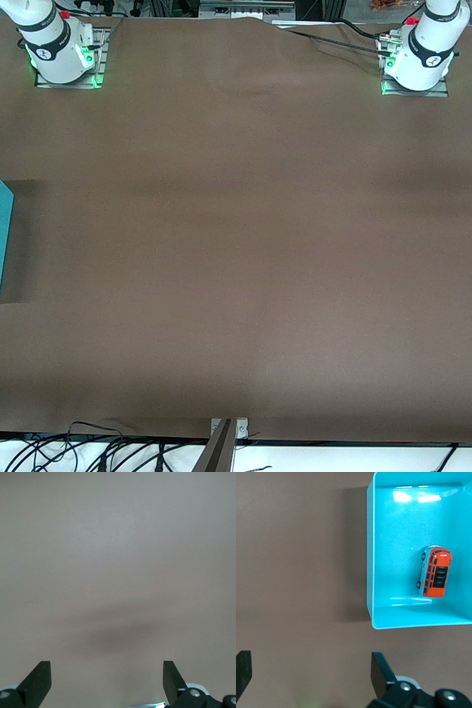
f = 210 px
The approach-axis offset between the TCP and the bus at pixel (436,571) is 30.7 cm.
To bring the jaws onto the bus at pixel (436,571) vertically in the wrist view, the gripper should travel 4.9 cm up.
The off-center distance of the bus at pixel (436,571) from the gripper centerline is 26.6 cm to the right.
